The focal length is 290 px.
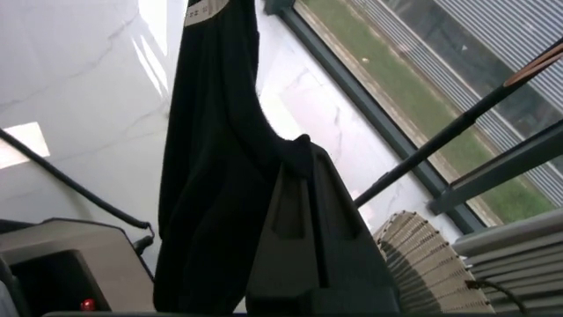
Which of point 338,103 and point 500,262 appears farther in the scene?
point 338,103

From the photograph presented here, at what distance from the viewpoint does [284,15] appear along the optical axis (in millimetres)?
1833

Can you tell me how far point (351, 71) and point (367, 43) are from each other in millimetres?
180

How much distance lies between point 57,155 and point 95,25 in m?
0.748

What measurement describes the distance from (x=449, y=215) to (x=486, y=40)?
81.8 centimetres

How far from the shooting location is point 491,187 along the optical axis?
45.45 inches

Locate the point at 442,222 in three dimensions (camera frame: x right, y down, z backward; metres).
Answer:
(0.808, 0.322, -1.411)

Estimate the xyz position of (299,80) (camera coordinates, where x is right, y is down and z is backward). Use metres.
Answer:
(0.106, -0.446, -1.630)

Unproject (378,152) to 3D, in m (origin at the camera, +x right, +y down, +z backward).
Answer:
(0.531, -0.029, -1.540)

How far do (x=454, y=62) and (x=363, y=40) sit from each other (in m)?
0.475

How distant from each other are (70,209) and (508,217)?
5.553 ft

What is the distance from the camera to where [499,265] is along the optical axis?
1106mm

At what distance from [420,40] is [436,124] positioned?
0.400 m

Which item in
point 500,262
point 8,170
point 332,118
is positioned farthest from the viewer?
point 332,118

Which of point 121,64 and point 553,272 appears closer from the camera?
point 553,272

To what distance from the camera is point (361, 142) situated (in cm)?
153.9

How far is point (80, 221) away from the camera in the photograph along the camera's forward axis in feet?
2.194

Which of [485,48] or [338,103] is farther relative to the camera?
[338,103]

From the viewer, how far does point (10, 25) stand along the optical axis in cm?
111.8

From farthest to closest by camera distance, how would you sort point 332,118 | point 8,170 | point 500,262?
point 332,118
point 500,262
point 8,170

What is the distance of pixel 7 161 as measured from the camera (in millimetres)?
858

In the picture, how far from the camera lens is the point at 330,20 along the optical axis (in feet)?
5.339

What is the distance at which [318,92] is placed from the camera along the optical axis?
5.331 ft
